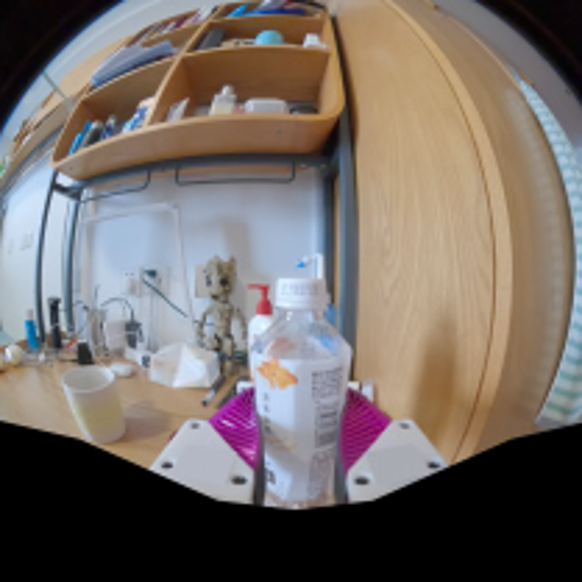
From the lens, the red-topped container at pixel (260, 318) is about 0.427 m away.
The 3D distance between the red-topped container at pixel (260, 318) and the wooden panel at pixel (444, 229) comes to 0.324 m.
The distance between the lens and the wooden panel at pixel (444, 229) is 0.208 m.
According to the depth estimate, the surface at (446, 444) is 0.172 m from the camera.
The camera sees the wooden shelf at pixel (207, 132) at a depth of 0.413 m.
